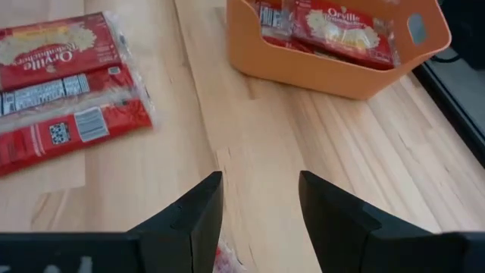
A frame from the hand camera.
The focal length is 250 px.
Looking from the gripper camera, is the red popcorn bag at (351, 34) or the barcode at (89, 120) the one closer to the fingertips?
the barcode

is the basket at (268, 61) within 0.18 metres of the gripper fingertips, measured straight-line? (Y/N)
N

